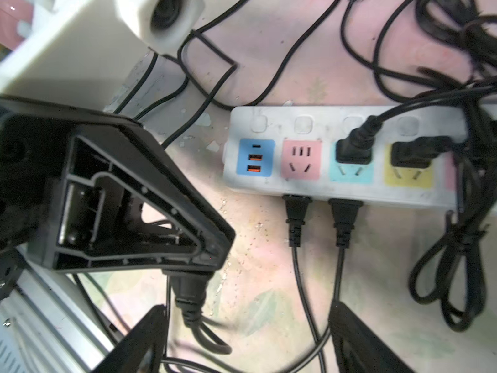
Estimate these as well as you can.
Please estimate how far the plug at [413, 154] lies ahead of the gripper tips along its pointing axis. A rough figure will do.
about 9 centimetres
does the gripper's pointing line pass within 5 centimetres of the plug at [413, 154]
no
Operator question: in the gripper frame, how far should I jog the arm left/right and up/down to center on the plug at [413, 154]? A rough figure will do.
right 13 centimetres, up 4 centimetres
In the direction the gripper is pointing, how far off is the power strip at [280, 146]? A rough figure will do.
about 13 centimetres
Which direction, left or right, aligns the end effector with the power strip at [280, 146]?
right
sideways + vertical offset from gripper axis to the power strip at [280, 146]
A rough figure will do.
right 3 centimetres, up 3 centimetres
